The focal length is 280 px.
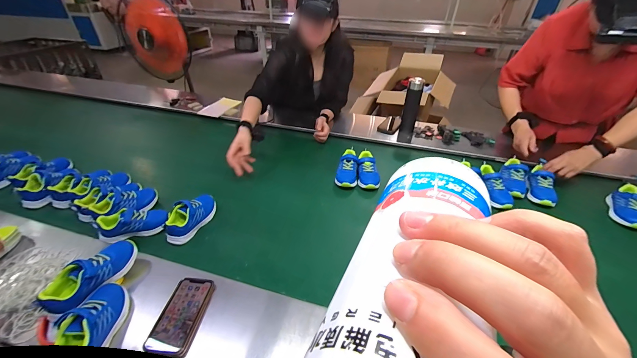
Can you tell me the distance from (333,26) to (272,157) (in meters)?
0.61

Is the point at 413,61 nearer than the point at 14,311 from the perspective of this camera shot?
No

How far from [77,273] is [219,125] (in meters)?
1.01

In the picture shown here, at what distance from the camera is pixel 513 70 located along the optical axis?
3.484 feet

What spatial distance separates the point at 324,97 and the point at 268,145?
0.36 meters

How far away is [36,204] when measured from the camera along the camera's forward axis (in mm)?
827

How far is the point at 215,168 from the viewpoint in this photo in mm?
1522

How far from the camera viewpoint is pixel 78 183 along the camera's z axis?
84.3 cm

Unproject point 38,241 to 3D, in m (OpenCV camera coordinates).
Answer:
(-0.728, 0.163, 0.717)

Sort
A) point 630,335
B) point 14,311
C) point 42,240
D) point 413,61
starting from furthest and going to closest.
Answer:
point 413,61
point 630,335
point 42,240
point 14,311

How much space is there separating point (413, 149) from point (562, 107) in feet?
1.81

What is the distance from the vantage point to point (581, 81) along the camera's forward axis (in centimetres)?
95.9

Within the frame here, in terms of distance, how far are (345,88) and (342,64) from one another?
0.408ft

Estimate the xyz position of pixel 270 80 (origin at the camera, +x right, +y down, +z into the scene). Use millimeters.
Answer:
(-199, -409, 1148)

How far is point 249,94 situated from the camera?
1.08m

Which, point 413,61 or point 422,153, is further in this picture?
point 413,61

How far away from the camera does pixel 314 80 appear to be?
4.206 ft

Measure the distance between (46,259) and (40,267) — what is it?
26 millimetres

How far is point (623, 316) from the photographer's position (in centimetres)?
93.2

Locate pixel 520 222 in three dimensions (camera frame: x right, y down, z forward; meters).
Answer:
(0.084, 0.018, 0.115)

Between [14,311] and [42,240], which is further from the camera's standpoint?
[42,240]

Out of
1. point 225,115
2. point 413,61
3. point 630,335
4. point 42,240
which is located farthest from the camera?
point 413,61

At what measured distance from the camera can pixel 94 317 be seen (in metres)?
0.49
